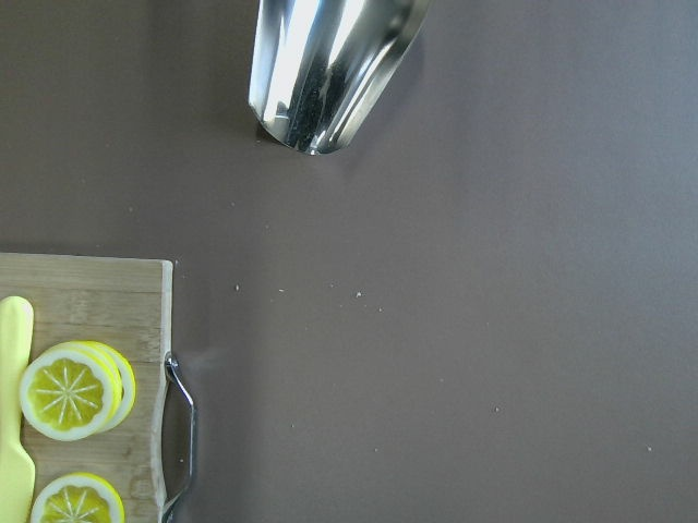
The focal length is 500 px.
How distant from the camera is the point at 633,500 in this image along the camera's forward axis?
34.6 centimetres

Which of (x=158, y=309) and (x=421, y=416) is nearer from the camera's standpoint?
(x=158, y=309)

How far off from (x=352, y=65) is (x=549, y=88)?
132 mm

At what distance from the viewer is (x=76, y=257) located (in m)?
0.320

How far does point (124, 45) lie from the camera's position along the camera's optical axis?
12.95 inches

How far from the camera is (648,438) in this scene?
0.344m

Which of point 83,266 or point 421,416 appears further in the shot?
point 421,416

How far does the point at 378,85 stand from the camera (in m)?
0.305

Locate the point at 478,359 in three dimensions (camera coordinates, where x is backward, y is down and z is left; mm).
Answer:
(-340, 67, -86)

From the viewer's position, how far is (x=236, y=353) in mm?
339

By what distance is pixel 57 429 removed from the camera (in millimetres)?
309

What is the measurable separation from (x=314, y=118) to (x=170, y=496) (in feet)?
0.881

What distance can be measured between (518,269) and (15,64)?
14.10 inches

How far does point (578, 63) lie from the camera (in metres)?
0.332

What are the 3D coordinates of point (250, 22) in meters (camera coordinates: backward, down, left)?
(-0.329, -0.155, 0.065)

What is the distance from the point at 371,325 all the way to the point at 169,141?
181 mm

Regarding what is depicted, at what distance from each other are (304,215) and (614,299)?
216mm

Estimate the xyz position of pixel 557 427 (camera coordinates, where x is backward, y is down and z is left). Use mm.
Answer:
(-343, 114, -141)

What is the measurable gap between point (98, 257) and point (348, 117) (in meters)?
0.182

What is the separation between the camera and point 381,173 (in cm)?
33.4
